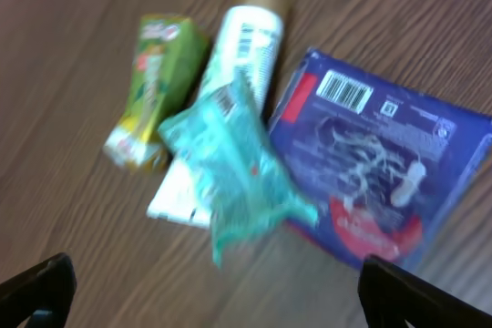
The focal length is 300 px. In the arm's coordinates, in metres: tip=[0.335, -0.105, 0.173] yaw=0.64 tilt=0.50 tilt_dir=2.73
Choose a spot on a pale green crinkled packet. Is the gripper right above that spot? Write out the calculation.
Pale green crinkled packet: pixel (214, 135)
Where the gripper would land: (255, 218)
Error right in the image ≈ -0.032 m
Error up in the image ≈ 0.054 m
Image right, in the arm's axes = (cos(yaw), sin(yaw)) = (cos(0.64), sin(0.64)) = (0.802, 0.597)
Image up, in the arm's axes = (-sin(yaw), cos(yaw)) = (-0.597, 0.802)
Move = error right * image right + error up * image up = -0.032 * (0.802, 0.597) + 0.054 * (-0.597, 0.802) = (-0.058, 0.024) m
Target = tip + move = (0.335, -0.105) + (-0.058, 0.024) = (0.277, -0.081) m
Length of the move = sqrt((-0.058)^2 + 0.024^2) = 0.063 m
Lined up (within 0.02 m)? 0.063 >= 0.02, so no
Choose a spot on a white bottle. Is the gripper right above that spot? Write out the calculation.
White bottle: pixel (245, 51)
Where the gripper would land: (255, 218)
Error right in the image ≈ -0.013 m
Error up in the image ≈ 0.120 m
Image right, in the arm's axes = (cos(yaw), sin(yaw)) = (cos(0.64), sin(0.64)) = (0.802, 0.597)
Image up, in the arm's axes = (-sin(yaw), cos(yaw)) = (-0.597, 0.802)
Move = error right * image right + error up * image up = -0.013 * (0.802, 0.597) + 0.120 * (-0.597, 0.802) = (-0.082, 0.088) m
Target = tip + move = (0.335, -0.105) + (-0.082, 0.088) = (0.253, -0.017) m
Length of the move = sqrt((-0.082)^2 + 0.088^2) = 0.120 m
Lined up (within 0.02 m)? 0.120 >= 0.02, so no
